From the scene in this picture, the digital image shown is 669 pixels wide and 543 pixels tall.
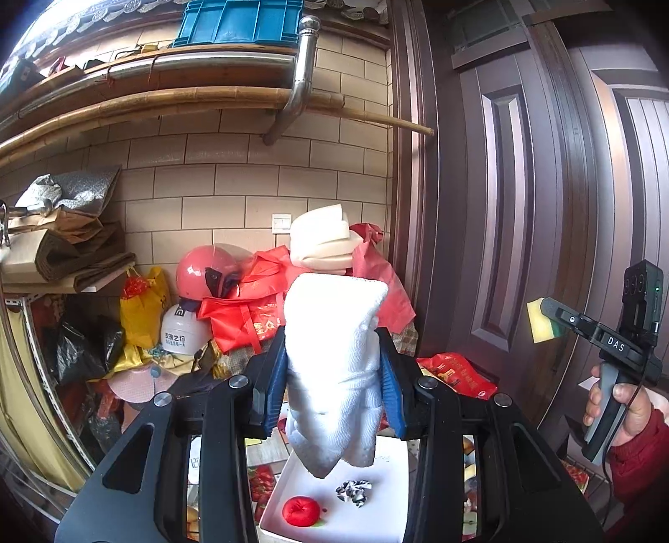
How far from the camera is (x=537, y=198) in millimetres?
644

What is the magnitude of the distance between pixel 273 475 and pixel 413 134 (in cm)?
125.5

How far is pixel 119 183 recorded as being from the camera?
30.11 inches

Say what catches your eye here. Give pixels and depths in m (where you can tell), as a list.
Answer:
- blue crate [240,18]
- white tray [378,499]
- brown door [522,208]: 0.715 m
- white towel [334,355]: 0.087 m
- red soft ball [300,510]

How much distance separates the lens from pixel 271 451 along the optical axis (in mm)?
494

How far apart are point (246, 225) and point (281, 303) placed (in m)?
0.43

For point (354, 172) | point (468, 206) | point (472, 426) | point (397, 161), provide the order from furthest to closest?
1. point (354, 172)
2. point (397, 161)
3. point (468, 206)
4. point (472, 426)

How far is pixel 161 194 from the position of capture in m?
0.86

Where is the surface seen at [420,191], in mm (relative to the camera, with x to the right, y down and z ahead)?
(367, -336, 978)

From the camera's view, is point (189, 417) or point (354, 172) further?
point (354, 172)

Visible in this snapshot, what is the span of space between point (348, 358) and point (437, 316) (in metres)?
1.04

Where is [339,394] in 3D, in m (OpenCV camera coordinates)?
(0.003, 0.044, 0.087)

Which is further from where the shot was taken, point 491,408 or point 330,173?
point 330,173

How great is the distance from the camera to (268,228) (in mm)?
1068

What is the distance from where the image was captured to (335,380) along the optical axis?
0.09 meters

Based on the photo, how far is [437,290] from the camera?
38.94 inches

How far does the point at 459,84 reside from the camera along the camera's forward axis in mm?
839

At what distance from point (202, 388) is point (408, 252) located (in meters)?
0.95
